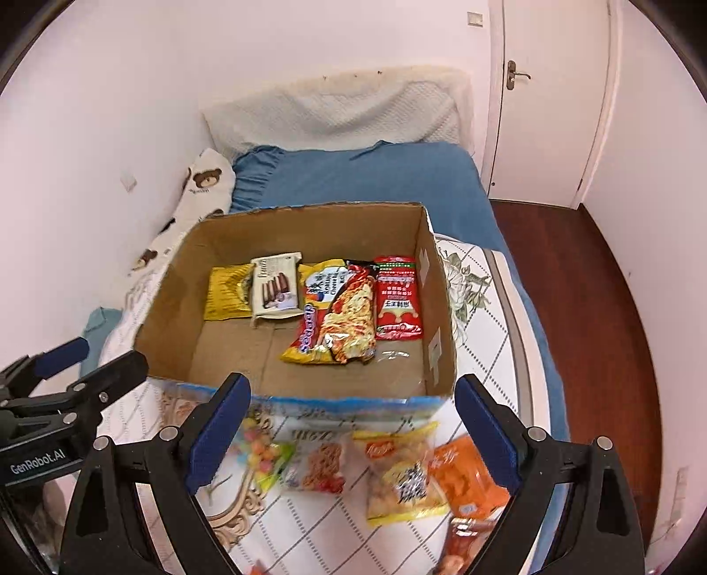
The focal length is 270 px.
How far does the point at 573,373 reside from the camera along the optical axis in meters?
0.87

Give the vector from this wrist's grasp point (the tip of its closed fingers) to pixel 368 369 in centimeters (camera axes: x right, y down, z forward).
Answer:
(1.7, 4.1, 17.3)

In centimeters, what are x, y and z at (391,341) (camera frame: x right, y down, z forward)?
(4.7, 4.9, 32.1)

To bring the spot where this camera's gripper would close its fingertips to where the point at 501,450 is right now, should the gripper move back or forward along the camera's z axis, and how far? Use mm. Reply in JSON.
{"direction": "back", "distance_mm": 64}

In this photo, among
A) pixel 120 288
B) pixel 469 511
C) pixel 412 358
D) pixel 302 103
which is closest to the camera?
pixel 469 511

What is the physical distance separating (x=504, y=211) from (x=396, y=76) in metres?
1.03

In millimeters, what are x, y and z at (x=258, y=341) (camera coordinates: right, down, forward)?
(-117, 51, 328)

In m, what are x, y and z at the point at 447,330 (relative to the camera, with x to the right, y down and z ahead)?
(0.082, 0.026, 0.226)

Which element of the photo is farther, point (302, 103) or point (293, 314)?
point (302, 103)

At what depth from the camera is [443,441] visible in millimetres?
248

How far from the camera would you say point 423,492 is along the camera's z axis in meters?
0.21

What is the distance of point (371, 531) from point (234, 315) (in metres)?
0.31

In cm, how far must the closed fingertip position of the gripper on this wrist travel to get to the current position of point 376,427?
14.7

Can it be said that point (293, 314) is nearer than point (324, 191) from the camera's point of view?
Yes

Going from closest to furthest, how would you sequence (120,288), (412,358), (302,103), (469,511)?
(469,511)
(412,358)
(120,288)
(302,103)

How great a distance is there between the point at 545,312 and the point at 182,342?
1355mm

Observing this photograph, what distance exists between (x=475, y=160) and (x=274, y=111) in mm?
1128

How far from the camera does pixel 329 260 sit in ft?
1.25

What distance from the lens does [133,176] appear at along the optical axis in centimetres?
82.0

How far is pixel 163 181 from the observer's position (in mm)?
1007

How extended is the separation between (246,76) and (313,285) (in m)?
1.39

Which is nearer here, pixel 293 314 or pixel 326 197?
pixel 293 314

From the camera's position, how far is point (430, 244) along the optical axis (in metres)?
0.29

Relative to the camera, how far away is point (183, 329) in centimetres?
29.4

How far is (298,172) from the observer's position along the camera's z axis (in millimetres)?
1138

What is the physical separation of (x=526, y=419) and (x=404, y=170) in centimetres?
103.1

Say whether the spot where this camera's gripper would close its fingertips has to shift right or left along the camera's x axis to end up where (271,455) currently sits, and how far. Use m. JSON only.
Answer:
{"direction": "left", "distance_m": 0.083}
